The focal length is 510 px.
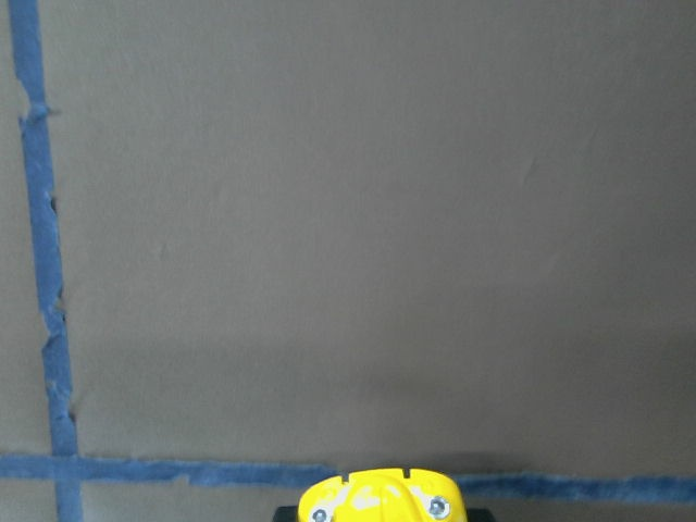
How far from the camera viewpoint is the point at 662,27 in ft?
0.504

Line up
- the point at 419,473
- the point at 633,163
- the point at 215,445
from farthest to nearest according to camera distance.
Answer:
the point at 215,445 → the point at 633,163 → the point at 419,473

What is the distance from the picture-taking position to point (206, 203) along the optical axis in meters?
0.171

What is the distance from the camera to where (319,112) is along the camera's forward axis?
0.165 meters

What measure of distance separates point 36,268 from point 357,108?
0.412 feet

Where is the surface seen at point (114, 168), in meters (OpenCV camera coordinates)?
(-0.079, -0.033, 0.172)

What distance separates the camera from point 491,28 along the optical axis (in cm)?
15.7

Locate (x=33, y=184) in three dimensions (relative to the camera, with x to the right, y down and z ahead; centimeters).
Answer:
(-10.9, -2.8, 17.5)

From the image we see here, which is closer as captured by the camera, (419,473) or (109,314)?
(419,473)

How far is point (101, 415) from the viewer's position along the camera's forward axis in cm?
18.5

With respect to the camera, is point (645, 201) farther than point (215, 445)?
No

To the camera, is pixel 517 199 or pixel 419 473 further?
pixel 517 199

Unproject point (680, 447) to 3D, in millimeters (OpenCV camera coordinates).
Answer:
(113, 62, 171)

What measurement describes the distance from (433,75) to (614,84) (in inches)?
2.21

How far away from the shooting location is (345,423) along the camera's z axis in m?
0.178

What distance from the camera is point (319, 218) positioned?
169mm

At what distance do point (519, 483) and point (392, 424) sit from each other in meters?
0.049

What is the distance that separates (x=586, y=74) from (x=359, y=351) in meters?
0.115

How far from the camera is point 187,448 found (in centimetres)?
18.4

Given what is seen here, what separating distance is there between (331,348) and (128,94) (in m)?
0.109

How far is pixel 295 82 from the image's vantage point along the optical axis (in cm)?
16.4

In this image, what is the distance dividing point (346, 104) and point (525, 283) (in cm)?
8.3

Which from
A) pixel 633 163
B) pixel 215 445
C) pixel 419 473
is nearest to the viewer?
pixel 419 473
